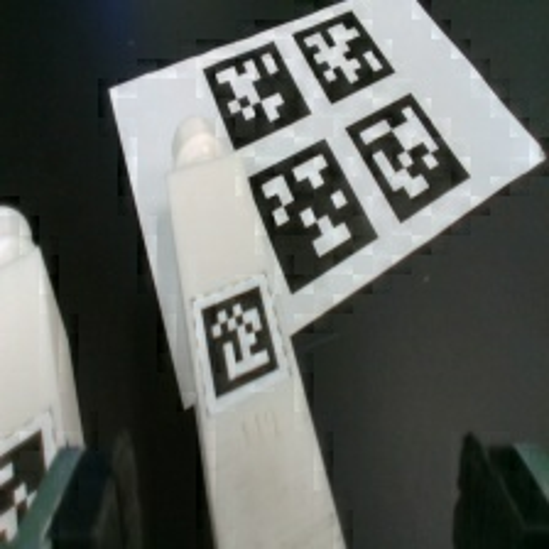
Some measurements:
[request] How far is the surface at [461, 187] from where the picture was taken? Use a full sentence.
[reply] Along the camera's viewing axis, the surface at [461, 187] is 7.9 in out.
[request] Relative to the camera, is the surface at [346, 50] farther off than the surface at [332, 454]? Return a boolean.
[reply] True
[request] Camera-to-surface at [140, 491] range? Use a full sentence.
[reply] The camera is separated from the surface at [140, 491] by 5.2 in.
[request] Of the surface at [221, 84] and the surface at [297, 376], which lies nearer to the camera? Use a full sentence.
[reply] Of the two, the surface at [221, 84] and the surface at [297, 376], the one nearest the camera is the surface at [297, 376].
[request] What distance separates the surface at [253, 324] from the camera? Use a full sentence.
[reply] The camera is separated from the surface at [253, 324] by 4.8 in.
